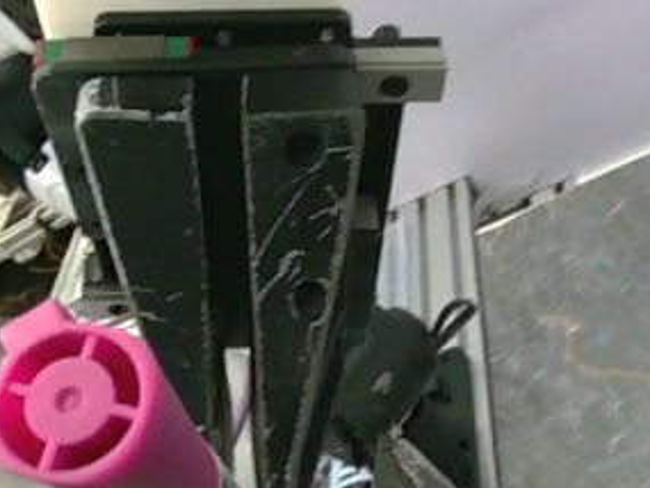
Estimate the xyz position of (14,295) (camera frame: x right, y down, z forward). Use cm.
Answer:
(-51.1, 8.5, 144.9)

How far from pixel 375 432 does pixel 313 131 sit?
1.220 feet

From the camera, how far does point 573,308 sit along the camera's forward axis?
2.092 feet

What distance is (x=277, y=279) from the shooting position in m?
0.179

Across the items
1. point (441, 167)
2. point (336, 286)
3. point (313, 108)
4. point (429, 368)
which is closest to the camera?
point (313, 108)

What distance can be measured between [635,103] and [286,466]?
662 mm

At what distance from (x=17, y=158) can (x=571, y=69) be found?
18.02 inches

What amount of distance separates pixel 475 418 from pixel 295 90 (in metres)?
0.481

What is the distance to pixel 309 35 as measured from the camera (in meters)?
0.174

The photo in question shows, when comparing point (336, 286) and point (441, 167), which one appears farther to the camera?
point (441, 167)

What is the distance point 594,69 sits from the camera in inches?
29.69

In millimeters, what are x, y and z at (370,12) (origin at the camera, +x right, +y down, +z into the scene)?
(35, -182, 736)

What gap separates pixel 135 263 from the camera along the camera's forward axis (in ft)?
0.579

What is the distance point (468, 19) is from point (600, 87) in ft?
0.413

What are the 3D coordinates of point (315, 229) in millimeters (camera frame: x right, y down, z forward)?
(-2, -3, 175)

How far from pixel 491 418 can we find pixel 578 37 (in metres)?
0.323

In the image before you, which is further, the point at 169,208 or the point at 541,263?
the point at 541,263

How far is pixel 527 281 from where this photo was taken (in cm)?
68.7

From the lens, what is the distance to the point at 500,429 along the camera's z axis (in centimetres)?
59.6

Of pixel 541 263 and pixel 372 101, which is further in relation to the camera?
pixel 541 263

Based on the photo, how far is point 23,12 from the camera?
11.51 inches

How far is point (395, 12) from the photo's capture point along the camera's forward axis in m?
0.735

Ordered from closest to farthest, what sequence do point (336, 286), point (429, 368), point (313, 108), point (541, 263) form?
point (313, 108)
point (336, 286)
point (429, 368)
point (541, 263)
